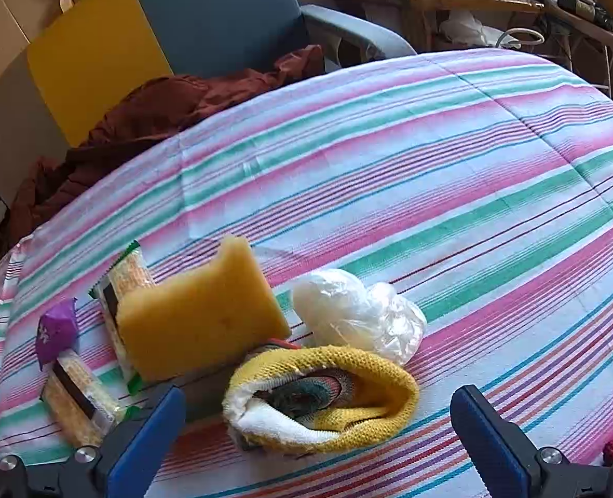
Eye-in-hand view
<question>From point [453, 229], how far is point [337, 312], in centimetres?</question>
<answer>10.6 cm</answer>
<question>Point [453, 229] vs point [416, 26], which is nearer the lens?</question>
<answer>point [453, 229]</answer>
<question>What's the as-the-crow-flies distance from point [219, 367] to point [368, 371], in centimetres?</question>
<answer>10.9 cm</answer>
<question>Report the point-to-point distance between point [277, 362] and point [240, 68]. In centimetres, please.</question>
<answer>86.3 cm</answer>
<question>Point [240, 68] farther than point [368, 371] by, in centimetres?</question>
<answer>66.0 cm</answer>
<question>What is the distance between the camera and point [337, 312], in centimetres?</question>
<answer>13.9 cm</answer>
